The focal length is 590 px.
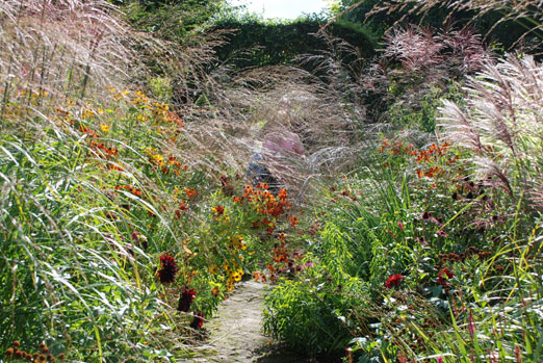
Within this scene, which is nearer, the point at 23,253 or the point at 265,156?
the point at 23,253

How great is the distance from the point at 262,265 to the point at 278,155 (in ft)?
3.87

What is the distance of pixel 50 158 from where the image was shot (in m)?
2.91

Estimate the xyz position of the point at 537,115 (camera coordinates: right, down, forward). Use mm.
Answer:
(1026, -252, 2331)

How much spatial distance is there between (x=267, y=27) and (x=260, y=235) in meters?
9.09

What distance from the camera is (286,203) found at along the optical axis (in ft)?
19.0

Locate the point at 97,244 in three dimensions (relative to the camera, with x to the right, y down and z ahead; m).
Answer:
(-0.80, 0.29, 2.67)

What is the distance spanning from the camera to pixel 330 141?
6.82 metres

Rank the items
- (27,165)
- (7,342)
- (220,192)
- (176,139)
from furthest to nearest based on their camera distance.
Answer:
(220,192), (176,139), (27,165), (7,342)

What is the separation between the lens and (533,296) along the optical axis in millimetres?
2171

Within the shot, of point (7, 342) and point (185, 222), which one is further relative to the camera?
point (185, 222)

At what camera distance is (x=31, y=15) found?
3366 mm

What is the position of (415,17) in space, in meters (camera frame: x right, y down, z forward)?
(3.72, -4.25, 15.56)

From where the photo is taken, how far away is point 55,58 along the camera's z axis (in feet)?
9.45

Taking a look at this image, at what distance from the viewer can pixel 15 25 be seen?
2.68 metres

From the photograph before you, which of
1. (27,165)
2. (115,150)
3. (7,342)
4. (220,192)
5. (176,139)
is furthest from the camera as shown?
(220,192)

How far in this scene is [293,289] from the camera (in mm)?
3867

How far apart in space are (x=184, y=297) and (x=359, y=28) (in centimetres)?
1190

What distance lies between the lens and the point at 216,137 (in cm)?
417

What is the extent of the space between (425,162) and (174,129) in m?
2.04

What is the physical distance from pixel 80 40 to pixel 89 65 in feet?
1.38

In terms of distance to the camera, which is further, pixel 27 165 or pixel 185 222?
pixel 185 222

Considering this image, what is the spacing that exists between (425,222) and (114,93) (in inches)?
89.2
